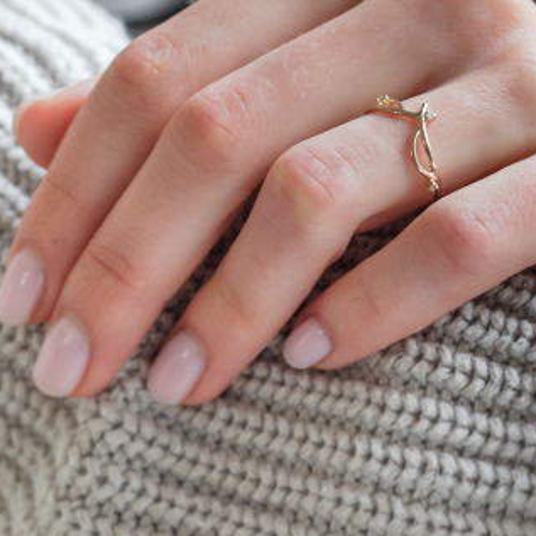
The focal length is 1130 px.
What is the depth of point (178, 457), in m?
0.18
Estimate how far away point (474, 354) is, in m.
0.18
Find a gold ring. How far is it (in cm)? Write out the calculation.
Pixel: (416, 134)
Opposite edges: (388, 95), (440, 188)
Size in the image = sqrt((440 - 388)^2 + (188 - 95)^2) = 107 px
Actual size ≈ 1.7 cm
Distance from the camera = focal length * actual size / size in the image = 1130 * 1.7 / 107 = 18.0 cm
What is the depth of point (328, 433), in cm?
17.6
